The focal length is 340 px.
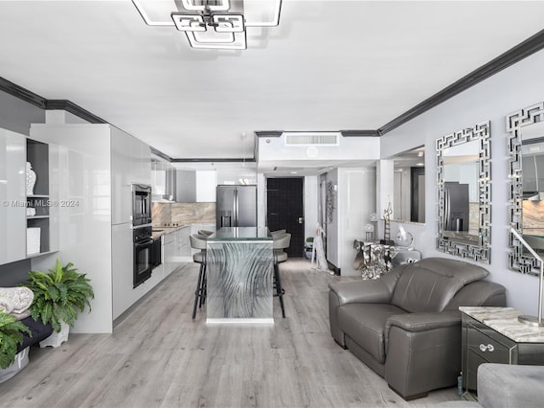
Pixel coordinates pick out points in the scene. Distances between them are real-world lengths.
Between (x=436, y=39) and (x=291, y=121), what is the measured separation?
2.60 meters

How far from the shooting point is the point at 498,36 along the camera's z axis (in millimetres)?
2506

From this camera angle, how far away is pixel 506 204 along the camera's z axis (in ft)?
9.33

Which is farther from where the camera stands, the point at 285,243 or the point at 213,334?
the point at 285,243

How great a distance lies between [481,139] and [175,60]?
2756 mm

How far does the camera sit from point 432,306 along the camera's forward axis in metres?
2.93

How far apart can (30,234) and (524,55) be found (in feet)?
14.5

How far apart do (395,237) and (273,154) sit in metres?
2.31

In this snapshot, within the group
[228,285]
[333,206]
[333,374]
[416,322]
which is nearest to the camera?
[416,322]

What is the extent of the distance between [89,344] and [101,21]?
296cm

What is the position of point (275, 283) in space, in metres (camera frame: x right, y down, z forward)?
(0.05, 1.15, 4.92)

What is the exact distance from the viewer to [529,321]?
2099 mm

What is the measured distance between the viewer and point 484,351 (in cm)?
217

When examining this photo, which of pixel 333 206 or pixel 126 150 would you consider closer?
pixel 126 150

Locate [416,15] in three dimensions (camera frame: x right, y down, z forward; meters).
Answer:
(0.92, -1.20, 2.22)

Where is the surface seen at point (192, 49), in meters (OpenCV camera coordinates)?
(-0.63, -1.21, 2.66)

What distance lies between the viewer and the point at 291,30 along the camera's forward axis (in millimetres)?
2372

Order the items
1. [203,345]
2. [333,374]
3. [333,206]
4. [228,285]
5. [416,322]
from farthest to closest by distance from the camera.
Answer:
[333,206] > [228,285] > [203,345] > [333,374] > [416,322]

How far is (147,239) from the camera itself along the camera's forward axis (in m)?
4.87

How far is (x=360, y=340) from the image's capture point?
2.87 meters

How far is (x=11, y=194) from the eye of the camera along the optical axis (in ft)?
9.31

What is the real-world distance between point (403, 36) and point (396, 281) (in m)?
2.29
